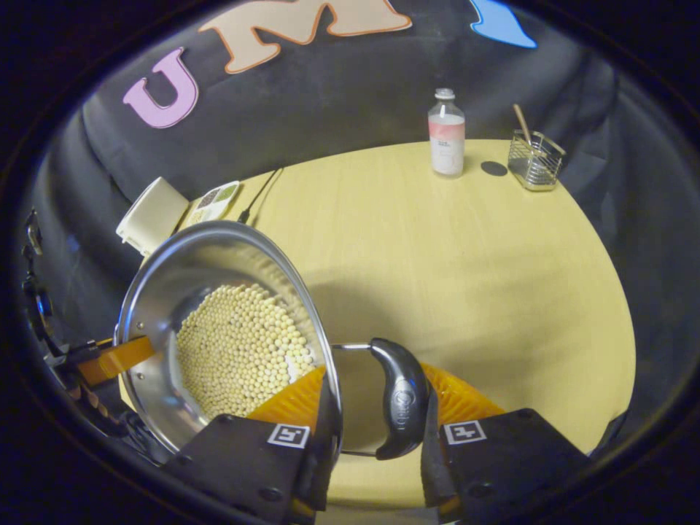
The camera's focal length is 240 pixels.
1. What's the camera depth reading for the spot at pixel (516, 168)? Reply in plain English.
The distance between the camera and the spot at pixel (516, 168) comes out to 341mm.
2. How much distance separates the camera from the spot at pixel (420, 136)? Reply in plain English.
The z-distance from the camera to the spot at pixel (420, 136) is 482mm.
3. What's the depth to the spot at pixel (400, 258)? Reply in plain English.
The spot at pixel (400, 258) appears at a camera distance of 328mm.
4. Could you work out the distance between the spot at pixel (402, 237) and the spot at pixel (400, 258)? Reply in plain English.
Straight-line distance, the spot at pixel (402, 237) to the spot at pixel (400, 258): 43mm.
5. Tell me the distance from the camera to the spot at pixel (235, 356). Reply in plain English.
The depth of the spot at pixel (235, 356) is 194mm.
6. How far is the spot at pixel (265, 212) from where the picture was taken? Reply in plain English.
From the viewpoint of this photo, the spot at pixel (265, 212) is 482mm away.
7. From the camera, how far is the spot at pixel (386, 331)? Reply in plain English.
From where the picture was taken, the spot at pixel (386, 331) is about 274mm away.
